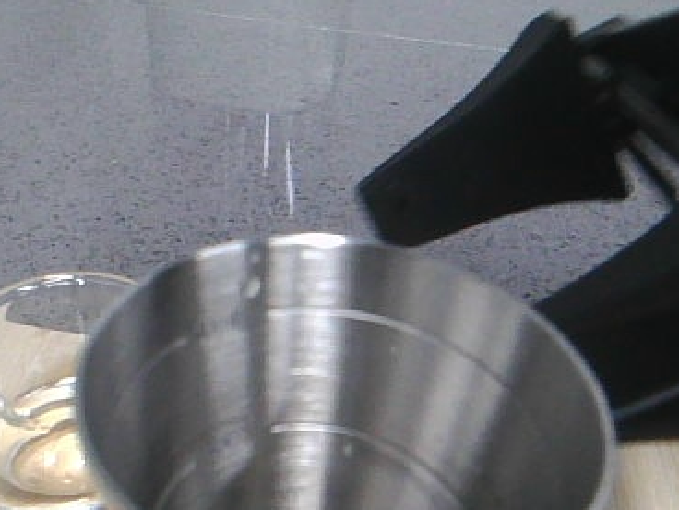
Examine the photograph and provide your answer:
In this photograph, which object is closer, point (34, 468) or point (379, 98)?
point (34, 468)

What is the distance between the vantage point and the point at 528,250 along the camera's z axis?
42.5cm

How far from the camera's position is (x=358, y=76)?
59.5cm

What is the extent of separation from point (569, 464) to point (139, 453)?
0.044 meters

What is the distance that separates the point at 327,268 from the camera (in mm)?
107

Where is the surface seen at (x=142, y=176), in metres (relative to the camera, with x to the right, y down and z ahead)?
(-0.098, -0.039, 0.452)

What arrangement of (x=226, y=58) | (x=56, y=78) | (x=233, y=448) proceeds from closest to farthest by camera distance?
(x=233, y=448) → (x=56, y=78) → (x=226, y=58)

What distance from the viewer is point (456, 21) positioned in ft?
2.336

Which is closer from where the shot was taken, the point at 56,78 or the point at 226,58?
the point at 56,78

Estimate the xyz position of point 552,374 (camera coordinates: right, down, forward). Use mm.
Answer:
(22, 12, 94)

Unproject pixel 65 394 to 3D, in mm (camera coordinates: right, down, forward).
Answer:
(-82, 42, 272)

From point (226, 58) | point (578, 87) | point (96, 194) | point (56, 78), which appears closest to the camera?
point (578, 87)

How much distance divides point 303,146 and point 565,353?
16.30 inches

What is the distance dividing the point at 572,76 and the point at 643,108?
2.0 cm

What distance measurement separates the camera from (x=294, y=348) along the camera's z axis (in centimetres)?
11.0

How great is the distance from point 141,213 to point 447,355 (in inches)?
13.18

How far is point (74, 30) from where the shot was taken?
2.020 feet

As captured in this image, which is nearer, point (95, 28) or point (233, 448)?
point (233, 448)

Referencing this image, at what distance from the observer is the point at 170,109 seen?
0.523 m

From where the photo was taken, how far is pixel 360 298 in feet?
0.356

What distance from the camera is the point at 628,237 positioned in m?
0.442

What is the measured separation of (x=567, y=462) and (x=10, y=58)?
543 millimetres

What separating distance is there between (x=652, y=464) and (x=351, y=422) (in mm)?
206
